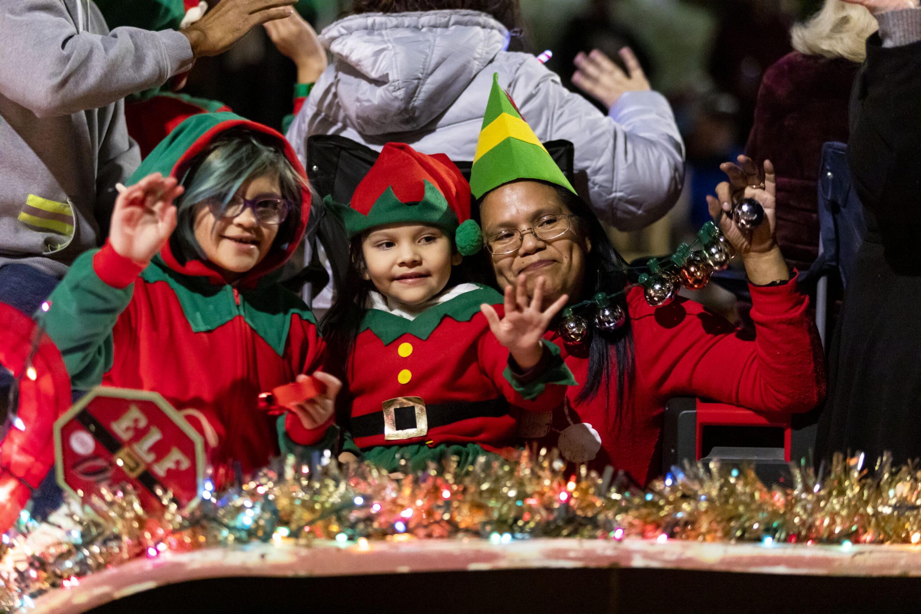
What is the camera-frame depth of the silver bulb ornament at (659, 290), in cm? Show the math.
Opposite edges: (643, 289), (677, 289)
Physical span across the view ~ 5.0 cm
Span in the image = 677 - 643 = 34 px
Focal length ~ 5360 px
Depth = focal length * physical span / span in the image = 5360 * 5.0 / 34 = 788.2 cm
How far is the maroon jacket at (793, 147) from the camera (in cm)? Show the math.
Opposite edges: (843, 58), (794, 266)
Physical span across the view ~ 34.0 cm
Span in the image = sqrt((843 - 794)**2 + (266 - 58)**2) = 214 px
Depth = focal length * physical span / span in the image = 5360 * 34.0 / 214 = 851.6 cm
